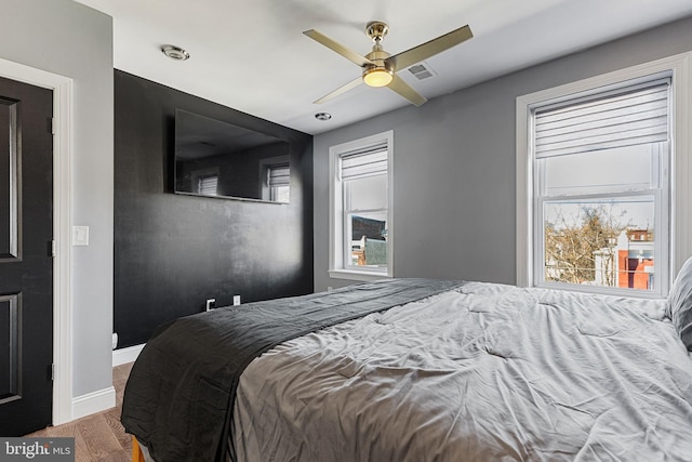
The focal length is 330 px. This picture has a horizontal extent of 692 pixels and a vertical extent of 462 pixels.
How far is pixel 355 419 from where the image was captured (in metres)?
0.73

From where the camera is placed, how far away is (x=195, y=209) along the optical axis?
11.2ft

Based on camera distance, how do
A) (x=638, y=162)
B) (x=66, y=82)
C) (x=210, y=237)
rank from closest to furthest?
(x=66, y=82) → (x=638, y=162) → (x=210, y=237)

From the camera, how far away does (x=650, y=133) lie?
2.38 m

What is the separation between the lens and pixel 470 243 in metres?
3.14

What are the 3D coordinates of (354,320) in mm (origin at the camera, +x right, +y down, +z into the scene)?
(34, 374, 1375)

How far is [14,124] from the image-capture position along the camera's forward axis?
185 centimetres

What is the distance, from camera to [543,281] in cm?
282

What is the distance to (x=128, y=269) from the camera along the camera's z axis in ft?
9.58

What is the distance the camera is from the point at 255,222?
13.1 ft

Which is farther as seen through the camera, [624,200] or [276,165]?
[276,165]

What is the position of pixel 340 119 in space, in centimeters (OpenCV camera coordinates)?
(-7, -138, 409)

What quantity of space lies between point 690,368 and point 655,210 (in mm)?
2076

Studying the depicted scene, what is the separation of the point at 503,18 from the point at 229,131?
272 cm

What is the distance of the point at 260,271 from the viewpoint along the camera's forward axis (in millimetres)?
4047

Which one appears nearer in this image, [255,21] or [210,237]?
[255,21]

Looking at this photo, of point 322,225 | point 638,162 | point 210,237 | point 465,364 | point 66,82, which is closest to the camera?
point 465,364

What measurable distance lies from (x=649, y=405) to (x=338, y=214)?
3.91 metres

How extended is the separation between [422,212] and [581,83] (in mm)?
1689

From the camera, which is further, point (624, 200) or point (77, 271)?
point (624, 200)

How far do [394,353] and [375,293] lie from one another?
0.92 m

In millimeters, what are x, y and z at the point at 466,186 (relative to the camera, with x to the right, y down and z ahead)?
(1166, -429, 3188)

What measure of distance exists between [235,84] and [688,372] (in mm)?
3520
